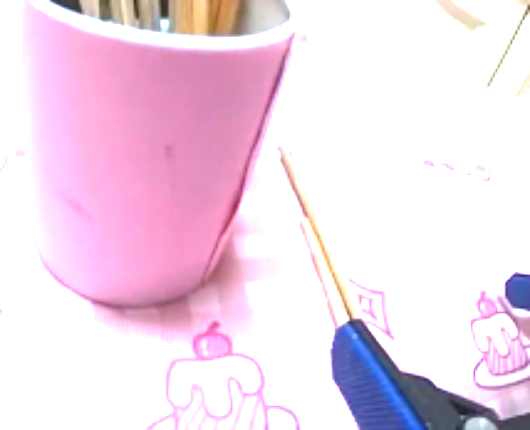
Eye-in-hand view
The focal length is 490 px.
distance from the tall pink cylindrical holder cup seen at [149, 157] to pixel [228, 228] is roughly 2.3 in
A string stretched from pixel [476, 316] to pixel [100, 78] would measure 8.0 in.
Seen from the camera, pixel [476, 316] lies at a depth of 8.7 in.
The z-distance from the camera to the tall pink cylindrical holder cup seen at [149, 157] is 4.7 in.
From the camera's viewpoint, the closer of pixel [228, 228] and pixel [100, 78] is pixel [100, 78].
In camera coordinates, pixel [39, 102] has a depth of 4.6 in.
